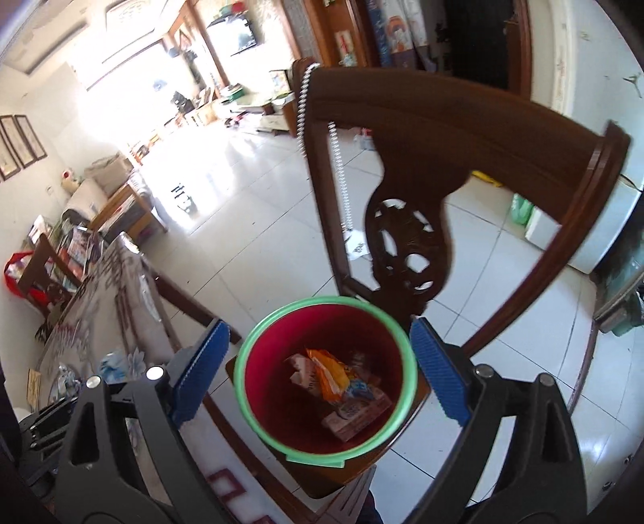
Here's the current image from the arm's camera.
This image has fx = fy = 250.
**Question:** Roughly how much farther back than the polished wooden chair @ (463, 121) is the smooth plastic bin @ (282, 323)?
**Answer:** 0.20 m

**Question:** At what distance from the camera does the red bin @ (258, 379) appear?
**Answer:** 0.35 m

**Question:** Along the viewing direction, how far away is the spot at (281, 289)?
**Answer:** 1.24 m

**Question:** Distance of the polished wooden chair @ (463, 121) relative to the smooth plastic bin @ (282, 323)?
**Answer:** 0.36 m

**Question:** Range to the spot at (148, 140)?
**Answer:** 3.76 m

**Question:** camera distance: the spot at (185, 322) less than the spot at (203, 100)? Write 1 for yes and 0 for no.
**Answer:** 1

